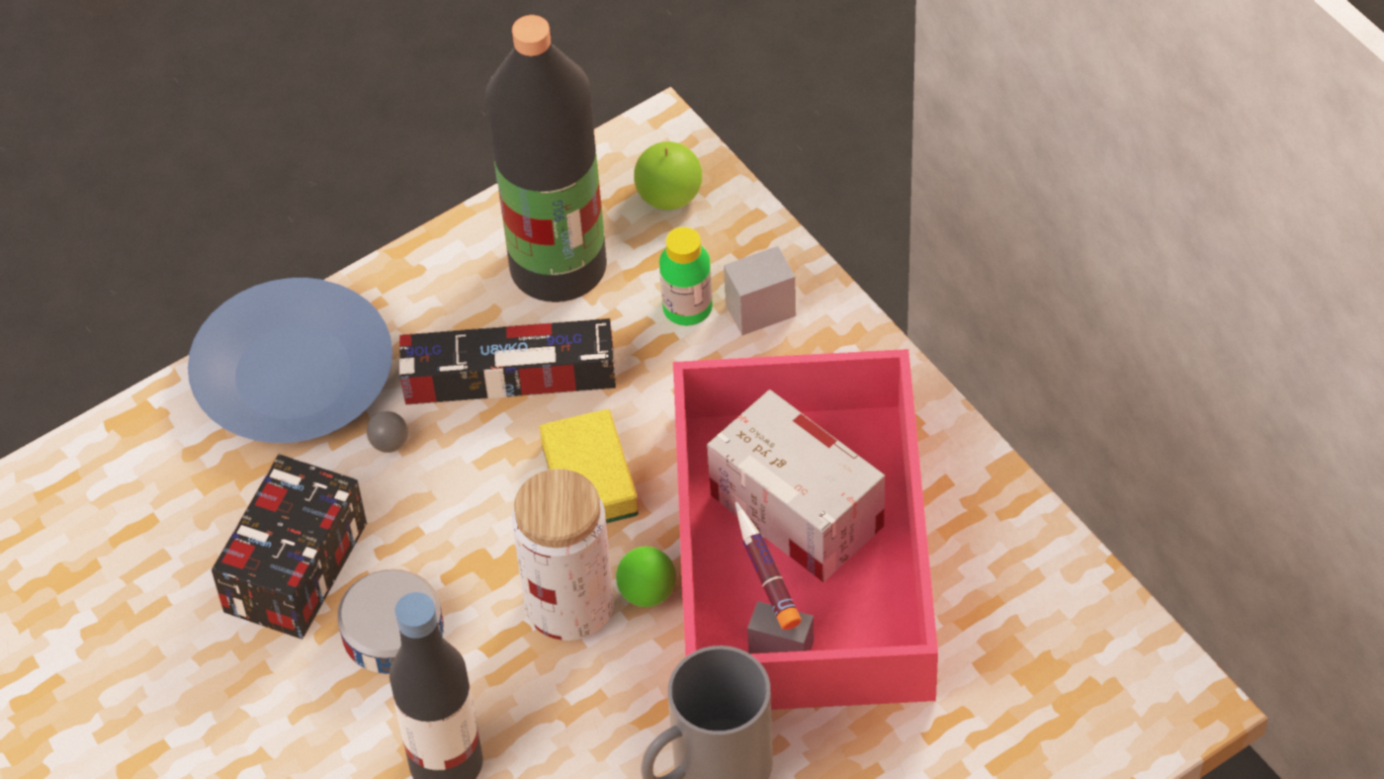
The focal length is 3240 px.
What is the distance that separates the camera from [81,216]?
3.89 meters

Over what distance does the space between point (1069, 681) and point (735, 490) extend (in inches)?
12.55

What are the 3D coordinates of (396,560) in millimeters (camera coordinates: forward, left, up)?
(2720, 248, -143)

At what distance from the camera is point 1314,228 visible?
2.76m

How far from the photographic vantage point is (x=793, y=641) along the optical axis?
8.563 feet

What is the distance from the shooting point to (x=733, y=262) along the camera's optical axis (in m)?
2.82

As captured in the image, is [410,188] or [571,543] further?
[410,188]

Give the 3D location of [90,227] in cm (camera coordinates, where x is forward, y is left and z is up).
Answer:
(387.5, 72.0, 19.4)

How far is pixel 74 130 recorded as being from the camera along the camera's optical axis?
3.97 m

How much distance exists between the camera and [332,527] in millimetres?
2666

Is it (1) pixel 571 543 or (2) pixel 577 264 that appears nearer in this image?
(1) pixel 571 543

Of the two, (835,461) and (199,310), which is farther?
(199,310)

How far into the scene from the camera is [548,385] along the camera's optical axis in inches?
110.40

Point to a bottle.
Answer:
[433, 697]

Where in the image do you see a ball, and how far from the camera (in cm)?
(387, 431), 275.8 cm

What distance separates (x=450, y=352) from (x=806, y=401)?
31.0 centimetres

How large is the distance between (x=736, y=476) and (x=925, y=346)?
0.96m

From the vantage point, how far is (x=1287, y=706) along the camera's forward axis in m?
3.28

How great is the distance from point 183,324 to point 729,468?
4.192ft
